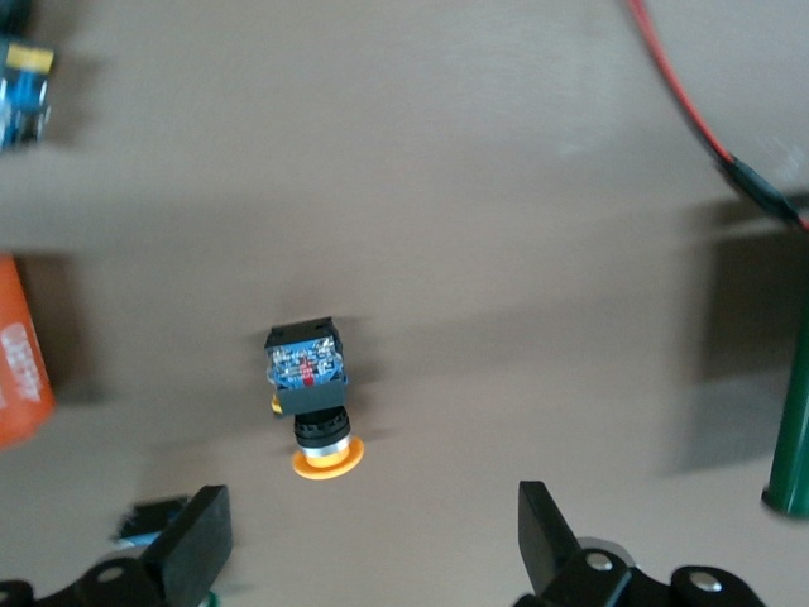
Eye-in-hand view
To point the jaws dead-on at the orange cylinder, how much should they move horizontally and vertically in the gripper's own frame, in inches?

left: 6.4 inches / up: 0.7 inches

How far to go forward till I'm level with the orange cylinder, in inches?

around 2.2 inches

